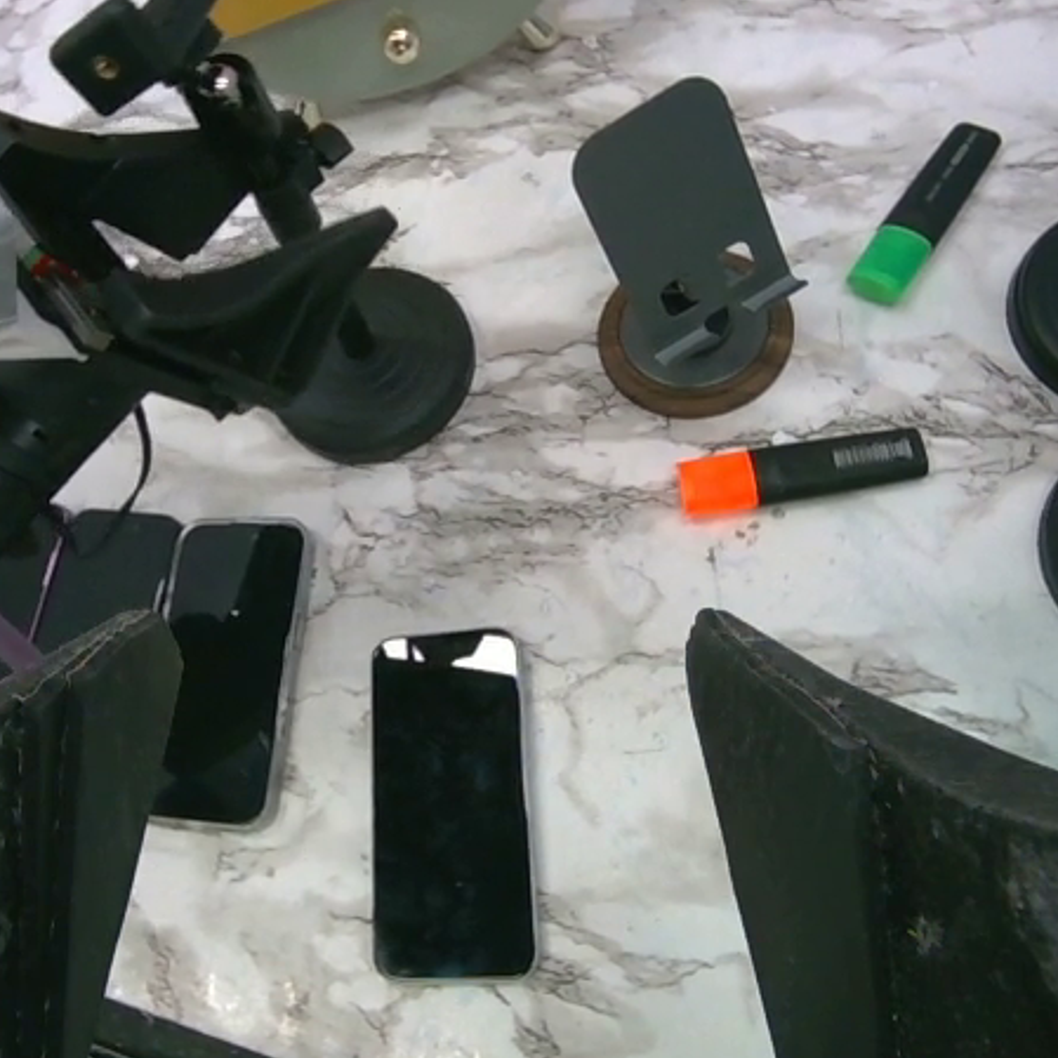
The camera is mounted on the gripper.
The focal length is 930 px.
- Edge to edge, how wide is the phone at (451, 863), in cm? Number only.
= 6.8
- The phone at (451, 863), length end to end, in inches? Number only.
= 5.7
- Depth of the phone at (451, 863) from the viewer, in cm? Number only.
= 39.0
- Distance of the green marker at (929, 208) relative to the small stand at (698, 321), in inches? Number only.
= 5.5
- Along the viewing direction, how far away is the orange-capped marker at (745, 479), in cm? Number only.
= 40.8
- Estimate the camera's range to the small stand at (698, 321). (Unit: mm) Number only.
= 396
